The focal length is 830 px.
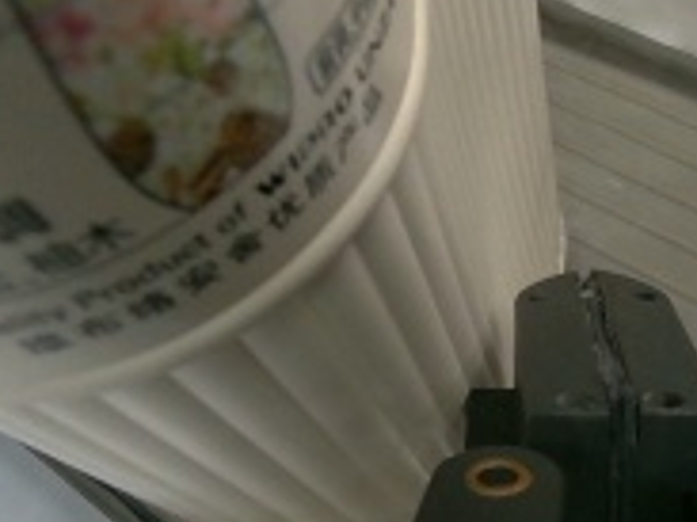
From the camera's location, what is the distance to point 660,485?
7.4 centimetres

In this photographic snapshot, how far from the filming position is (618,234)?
0.177m

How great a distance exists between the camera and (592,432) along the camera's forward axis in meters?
0.076

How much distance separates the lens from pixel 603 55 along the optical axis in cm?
20.1

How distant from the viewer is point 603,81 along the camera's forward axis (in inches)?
7.78

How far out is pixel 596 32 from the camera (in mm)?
205

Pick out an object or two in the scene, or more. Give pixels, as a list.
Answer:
- cream bottle (93, 123)

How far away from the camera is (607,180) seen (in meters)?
0.184
